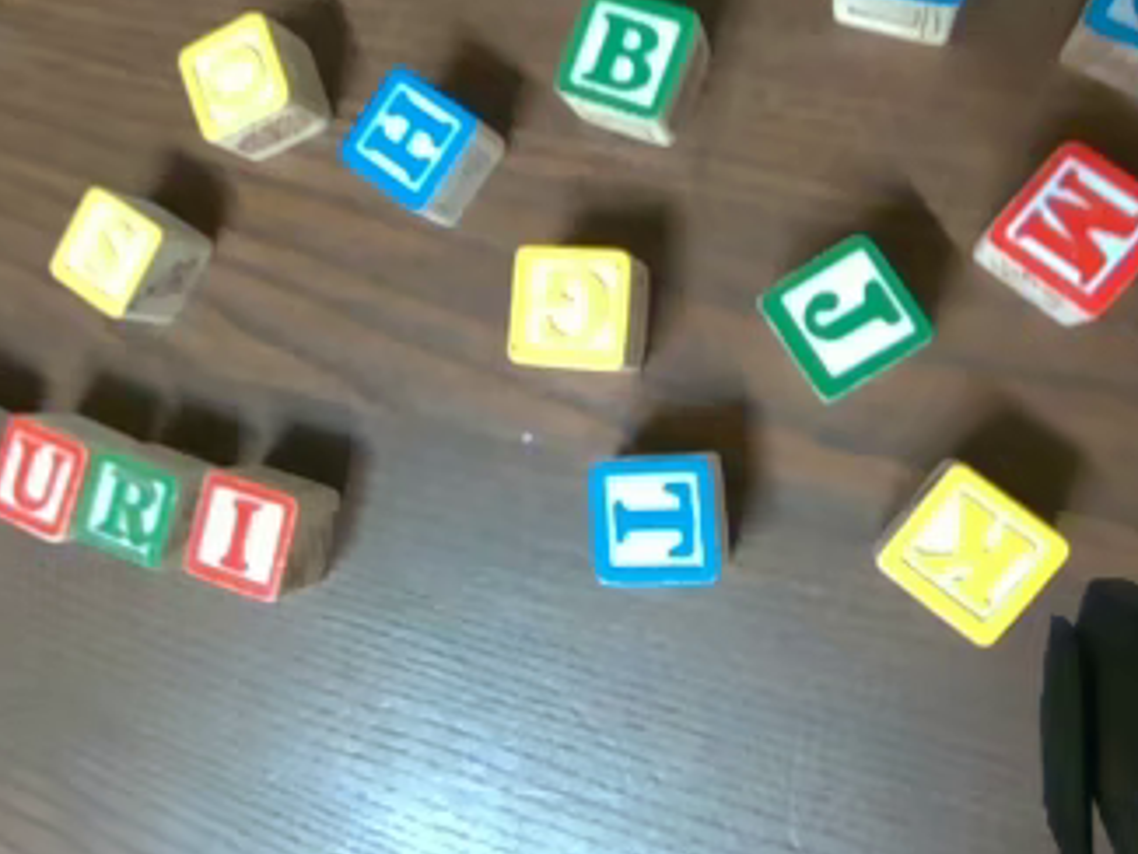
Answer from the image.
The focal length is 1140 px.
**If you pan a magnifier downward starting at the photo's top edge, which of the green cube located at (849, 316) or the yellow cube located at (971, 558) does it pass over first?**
the green cube

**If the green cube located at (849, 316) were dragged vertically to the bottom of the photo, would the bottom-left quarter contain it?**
no

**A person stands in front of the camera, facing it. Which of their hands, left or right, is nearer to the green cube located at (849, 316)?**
left

